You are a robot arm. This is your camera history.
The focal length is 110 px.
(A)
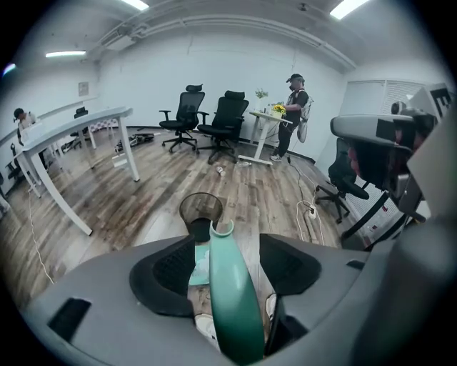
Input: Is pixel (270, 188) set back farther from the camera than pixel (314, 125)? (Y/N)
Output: N
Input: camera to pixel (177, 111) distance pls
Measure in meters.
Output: about 1.69 m
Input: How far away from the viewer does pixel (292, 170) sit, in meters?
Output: about 1.87 m
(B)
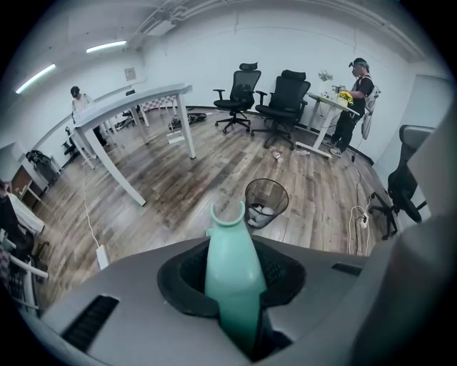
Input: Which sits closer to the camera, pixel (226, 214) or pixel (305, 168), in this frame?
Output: pixel (226, 214)
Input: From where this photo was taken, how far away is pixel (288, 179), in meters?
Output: about 0.98 m
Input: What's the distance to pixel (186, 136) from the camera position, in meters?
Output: about 0.98 m
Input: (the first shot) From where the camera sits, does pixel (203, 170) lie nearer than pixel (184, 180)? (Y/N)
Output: N
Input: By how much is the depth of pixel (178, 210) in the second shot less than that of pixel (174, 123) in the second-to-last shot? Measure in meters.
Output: 0.74 m
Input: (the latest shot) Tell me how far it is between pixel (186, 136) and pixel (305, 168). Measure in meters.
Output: about 1.34 m
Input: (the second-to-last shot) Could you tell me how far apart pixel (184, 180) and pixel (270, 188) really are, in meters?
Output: about 1.01 m
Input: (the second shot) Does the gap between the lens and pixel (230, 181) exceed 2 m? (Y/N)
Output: N
